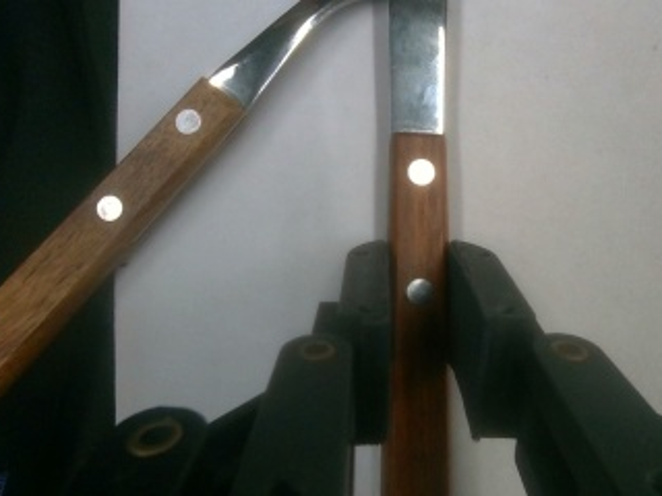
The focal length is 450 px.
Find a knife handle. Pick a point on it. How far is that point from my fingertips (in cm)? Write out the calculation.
Where the fingertips would meet: at (413, 274), depth ≈ 11.2 cm
Knife handle: at (9, 331), depth ≈ 10.2 cm
Ahead = object depth - fingertip depth = 10.2 - 11.2 = -1.0 cm
Right of the fingertips ≈ -9.3 cm
Down from the fingertips ≈ 1.3 cm
Distance = sqrt(ahead^2 + right^2 + down^2) = sqrt((-1.0)^2 + (-9.3)^2 + 1.3^2) = 9.4 cm
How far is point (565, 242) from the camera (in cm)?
11.4
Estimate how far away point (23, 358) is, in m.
0.105
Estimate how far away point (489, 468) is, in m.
0.104
